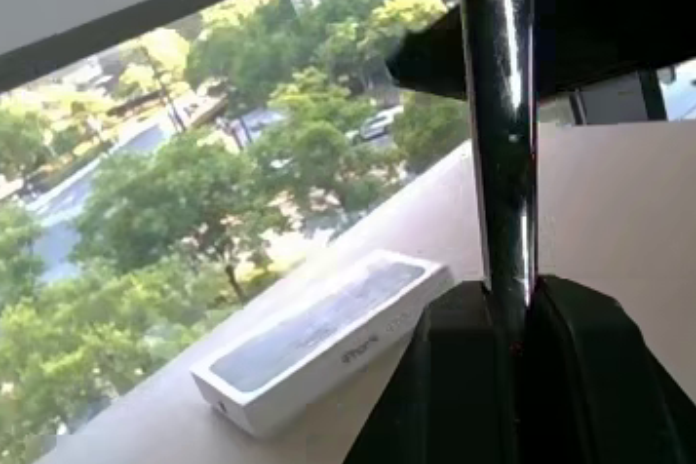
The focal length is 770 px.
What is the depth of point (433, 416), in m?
0.069
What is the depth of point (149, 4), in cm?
62.7
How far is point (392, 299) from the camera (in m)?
0.510
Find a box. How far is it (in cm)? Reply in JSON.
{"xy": [303, 353], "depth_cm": 49.0}
